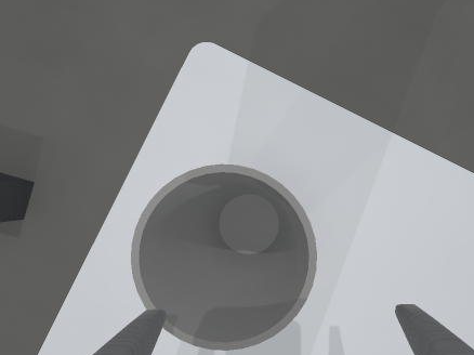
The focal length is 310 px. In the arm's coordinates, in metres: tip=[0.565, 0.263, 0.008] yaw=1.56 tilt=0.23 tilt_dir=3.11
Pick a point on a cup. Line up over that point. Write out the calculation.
Cup: pixel (224, 257)
Going straight down, the gripper lands at: (279, 265)
Offset right in the image ≈ -0.035 m
Offset up in the image ≈ -0.001 m
Image right, in the arm's axes = (cos(yaw), sin(yaw)) = (cos(1.56), sin(1.56)) = (0.011, 1.000)
Image up, in the arm's axes = (-sin(yaw), cos(yaw)) = (-1.000, 0.011)
Move = offset right × image right + offset up × image up = -0.035 × (0.011, 1.000) + (-0.001) × (-1.000, 0.011) = (0.001, -0.035) m
Target = tip + move = (0.565, 0.263) + (0.001, -0.035) = (0.566, 0.228) m
Distance to move = √(0.001² + (-0.035)²) = 0.035 m
Lined up before the move (within 0.02 m)? 0.035 ≥ 0.02, so no
